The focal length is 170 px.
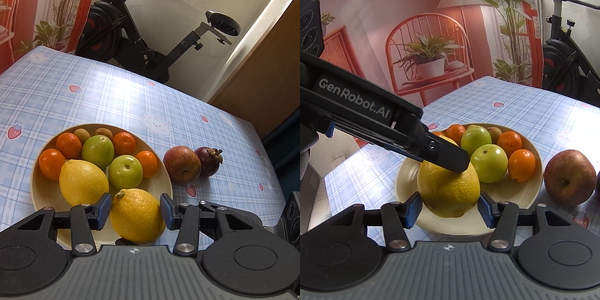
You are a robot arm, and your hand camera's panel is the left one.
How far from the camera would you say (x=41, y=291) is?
0.03m

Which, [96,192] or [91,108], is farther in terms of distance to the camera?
[91,108]

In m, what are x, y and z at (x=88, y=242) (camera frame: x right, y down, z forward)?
(-0.024, 0.038, 0.060)

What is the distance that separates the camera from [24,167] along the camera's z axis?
0.624 ft

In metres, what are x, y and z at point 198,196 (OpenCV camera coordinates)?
(0.092, 0.086, 0.305)

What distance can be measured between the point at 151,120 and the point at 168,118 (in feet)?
0.17

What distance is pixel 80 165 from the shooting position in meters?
0.17

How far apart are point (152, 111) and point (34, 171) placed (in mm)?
279

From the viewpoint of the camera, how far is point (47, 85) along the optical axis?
289 millimetres

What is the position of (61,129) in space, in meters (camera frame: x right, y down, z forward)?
(-0.143, -0.035, 0.253)

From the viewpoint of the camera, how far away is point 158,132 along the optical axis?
353 mm

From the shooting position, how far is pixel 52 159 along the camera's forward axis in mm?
181

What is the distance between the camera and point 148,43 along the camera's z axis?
1.14 metres

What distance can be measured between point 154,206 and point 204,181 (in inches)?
8.70

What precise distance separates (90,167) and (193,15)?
1257 millimetres

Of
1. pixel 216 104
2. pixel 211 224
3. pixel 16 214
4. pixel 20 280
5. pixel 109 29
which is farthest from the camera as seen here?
pixel 109 29

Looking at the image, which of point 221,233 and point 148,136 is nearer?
point 221,233

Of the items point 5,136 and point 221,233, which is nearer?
point 221,233

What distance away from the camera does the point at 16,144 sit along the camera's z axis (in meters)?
0.20

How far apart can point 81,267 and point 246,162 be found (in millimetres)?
520

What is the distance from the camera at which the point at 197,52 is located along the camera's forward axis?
1086 mm

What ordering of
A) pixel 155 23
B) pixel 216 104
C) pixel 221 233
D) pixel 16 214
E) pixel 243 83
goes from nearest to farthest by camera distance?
pixel 221 233
pixel 16 214
pixel 243 83
pixel 216 104
pixel 155 23

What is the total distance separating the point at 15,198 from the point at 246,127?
29.28 inches
